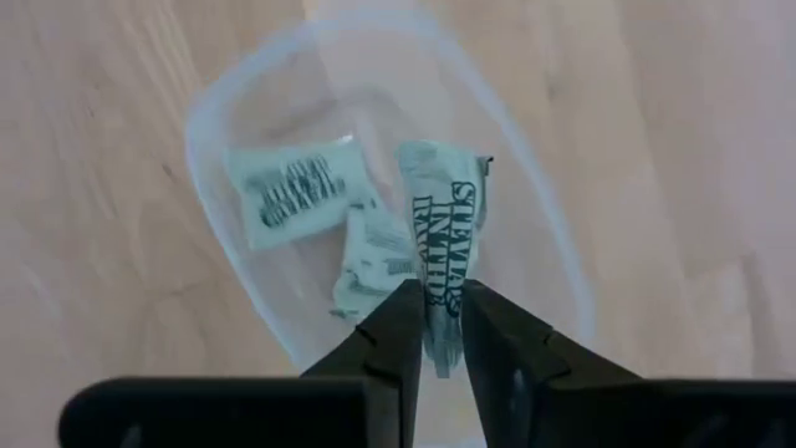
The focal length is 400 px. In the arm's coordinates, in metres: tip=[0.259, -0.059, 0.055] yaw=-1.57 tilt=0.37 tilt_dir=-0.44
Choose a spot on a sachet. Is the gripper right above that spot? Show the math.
Sachet: at (438, 305)
Where the gripper would land: (439, 294)
Gap right in the image ≈ -0.002 m
Gap up in the image ≈ -0.002 m
Image right, in the arm's axes = (cos(yaw), sin(yaw)) = (cos(-1.57), sin(-1.57)) = (0.001, -1.000)
Image up, in the arm's axes = (-sin(yaw), cos(yaw)) = (1.000, 0.001)
Move = gap right * image right + gap up * image up = -0.002 * (0.001, -1.000) + (-0.002) * (1.000, 0.001) = (-0.002, 0.002) m
Target = tip + move = (0.259, -0.059) + (-0.002, 0.002) = (0.257, -0.057) m
Distance to move = sqrt((-0.002)^2 + 0.002^2) = 0.003 m
Lined up (within 0.02 m)? 0.003 < 0.02, so yes
